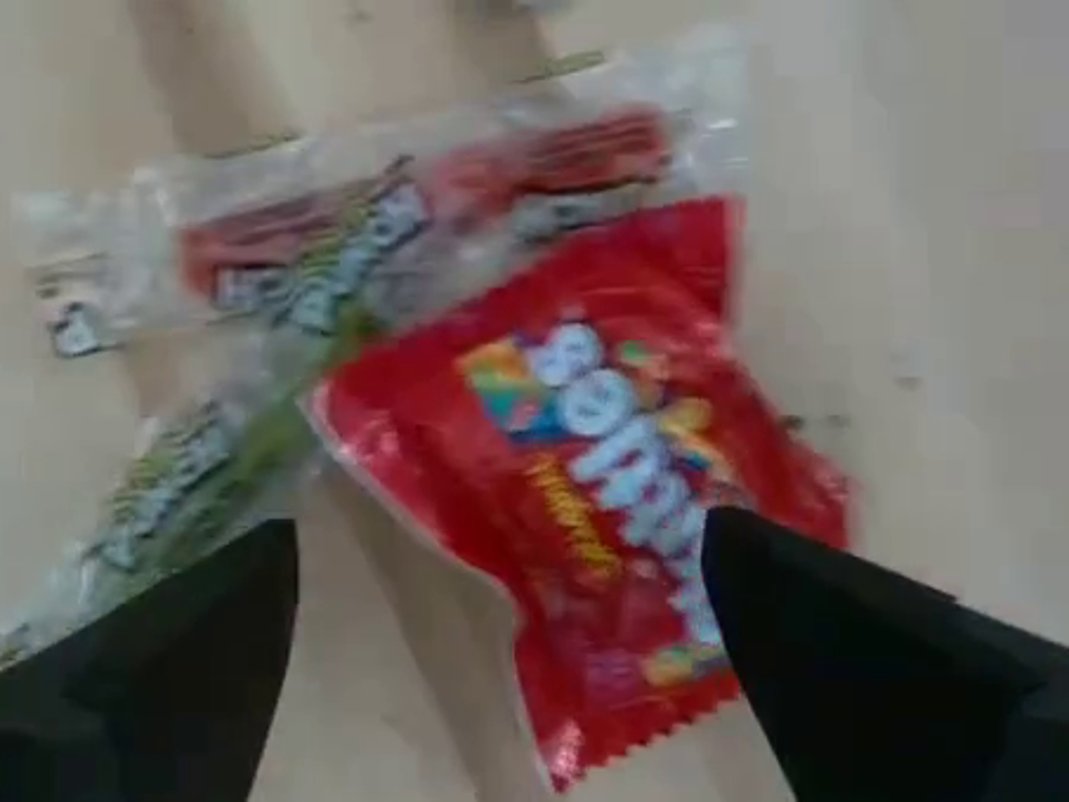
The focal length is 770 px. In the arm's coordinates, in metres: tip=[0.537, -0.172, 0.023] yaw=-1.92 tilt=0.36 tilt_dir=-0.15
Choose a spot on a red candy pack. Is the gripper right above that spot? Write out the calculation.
Red candy pack: at (591, 475)
Going straight down, the gripper lands at: (507, 557)
Gap right in the picture ≈ 0.012 m
Gap up in the picture ≈ 0.012 m
Picture right, in the arm's axes = (cos(yaw), sin(yaw)) = (cos(-1.92), sin(-1.92)) = (-0.342, -0.940)
Picture up, in the arm's axes = (-sin(yaw), cos(yaw)) = (0.940, -0.342)
Move = gap right * picture right + gap up * picture up = 0.012 * (-0.342, -0.940) + 0.012 * (0.940, -0.342) = (0.007, -0.015) m
Goal = tip + move = (0.537, -0.172) + (0.007, -0.015) = (0.544, -0.187) m
Length of the move = sqrt(0.007^2 + (-0.015)^2) = 0.017 m
Lined up (within 0.02 m)? 0.017 < 0.02, so yes
